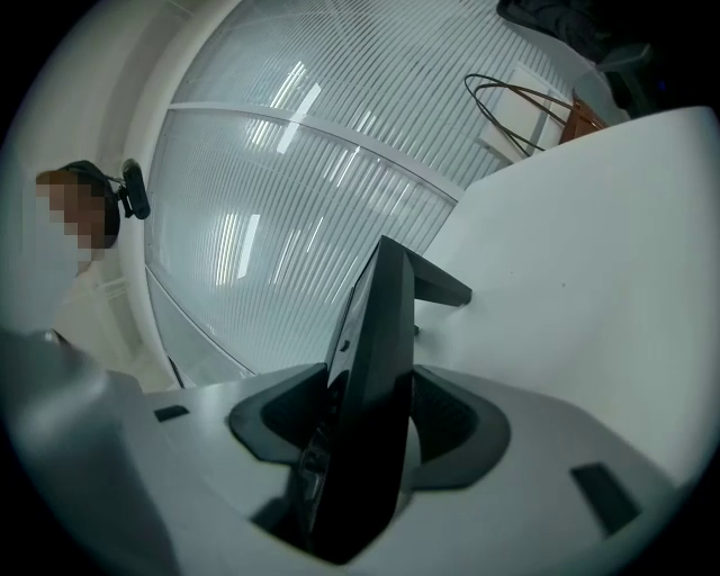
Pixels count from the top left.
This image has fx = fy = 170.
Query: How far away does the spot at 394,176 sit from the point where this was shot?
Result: 15.4 inches.
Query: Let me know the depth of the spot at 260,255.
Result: 20.5 inches.
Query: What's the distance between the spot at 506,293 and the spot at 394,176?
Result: 15.8 inches.
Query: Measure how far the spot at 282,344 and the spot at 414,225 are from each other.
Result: 25.4 inches.
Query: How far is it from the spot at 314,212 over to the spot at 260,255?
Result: 9.7 inches.
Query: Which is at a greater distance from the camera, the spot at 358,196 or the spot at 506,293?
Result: The spot at 358,196.
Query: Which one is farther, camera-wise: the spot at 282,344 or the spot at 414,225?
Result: The spot at 282,344.
